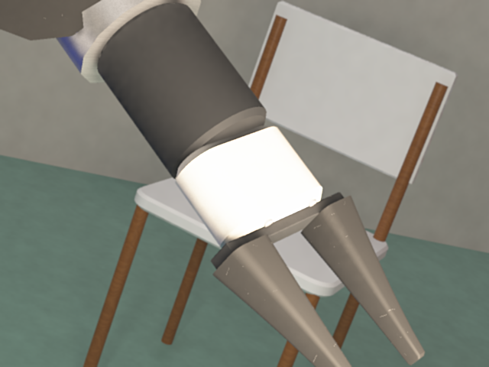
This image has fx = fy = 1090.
<question>Given the spot at pixel (156,17) and the spot at pixel (108,125), return the one farther from the camera.</question>
<answer>the spot at pixel (108,125)</answer>
<question>Would the spot at pixel (71,332) be farther from the viewpoint than the spot at pixel (258,34)? (yes/no)</question>
<answer>no</answer>
<question>Which of the spot at pixel (276,130) and the spot at pixel (66,112) is at the front, depth-wise?</question>
<answer>the spot at pixel (276,130)</answer>
<question>Estimate how far from the lens the spot at pixel (47,71) is.</question>
<answer>around 11.0 ft</answer>
